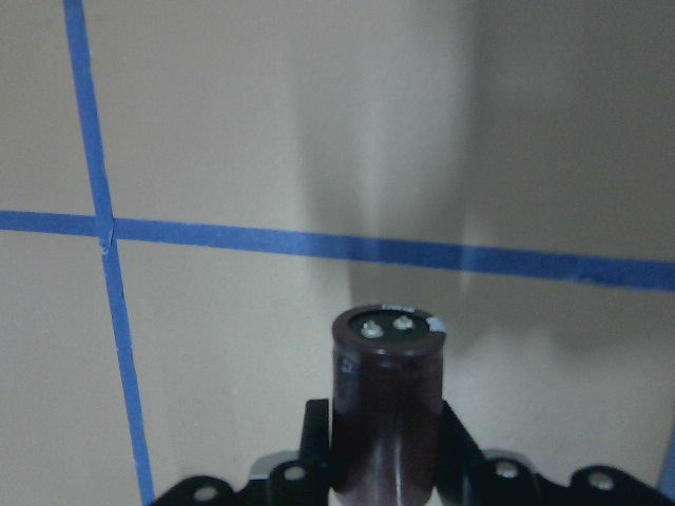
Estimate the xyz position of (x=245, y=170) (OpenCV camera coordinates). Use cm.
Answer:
(-3.8, -3.2, 19.3)

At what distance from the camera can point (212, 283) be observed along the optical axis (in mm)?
214

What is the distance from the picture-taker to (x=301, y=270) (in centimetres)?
20.0

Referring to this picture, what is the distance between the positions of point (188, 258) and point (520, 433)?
157 millimetres

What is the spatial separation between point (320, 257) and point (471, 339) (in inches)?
2.67

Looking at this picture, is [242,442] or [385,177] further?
[242,442]

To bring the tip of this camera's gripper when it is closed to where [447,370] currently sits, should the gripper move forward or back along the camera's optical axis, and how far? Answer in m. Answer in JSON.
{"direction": "forward", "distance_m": 0.037}

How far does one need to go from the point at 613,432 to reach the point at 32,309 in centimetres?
27.3

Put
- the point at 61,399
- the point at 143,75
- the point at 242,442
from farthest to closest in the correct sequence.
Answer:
the point at 61,399 → the point at 242,442 → the point at 143,75

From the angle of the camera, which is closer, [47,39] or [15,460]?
[47,39]

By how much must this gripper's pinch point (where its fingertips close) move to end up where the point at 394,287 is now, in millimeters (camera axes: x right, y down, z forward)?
(9, -45, 32)

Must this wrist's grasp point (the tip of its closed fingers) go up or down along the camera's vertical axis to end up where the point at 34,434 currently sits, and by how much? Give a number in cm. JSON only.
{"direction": "down", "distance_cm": 4.6}

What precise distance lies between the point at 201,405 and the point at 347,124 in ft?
0.496

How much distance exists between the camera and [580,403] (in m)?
0.187

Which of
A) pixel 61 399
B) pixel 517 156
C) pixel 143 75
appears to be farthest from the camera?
pixel 61 399

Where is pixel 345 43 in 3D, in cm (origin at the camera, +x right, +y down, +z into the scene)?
(0.1, -7.2, 16.7)

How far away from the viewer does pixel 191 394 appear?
235mm

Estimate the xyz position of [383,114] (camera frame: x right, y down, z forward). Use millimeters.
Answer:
(14, -48, 171)

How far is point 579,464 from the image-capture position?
194 mm

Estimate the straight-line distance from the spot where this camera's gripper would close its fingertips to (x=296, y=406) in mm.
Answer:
70

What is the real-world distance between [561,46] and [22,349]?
0.287 m

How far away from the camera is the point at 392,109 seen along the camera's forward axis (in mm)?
169

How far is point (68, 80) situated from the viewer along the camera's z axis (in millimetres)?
205

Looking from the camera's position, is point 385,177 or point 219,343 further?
point 219,343

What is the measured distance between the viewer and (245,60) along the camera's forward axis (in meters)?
0.179

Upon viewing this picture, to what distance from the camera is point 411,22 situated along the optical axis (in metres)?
0.160

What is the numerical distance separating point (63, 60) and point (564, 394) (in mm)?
243
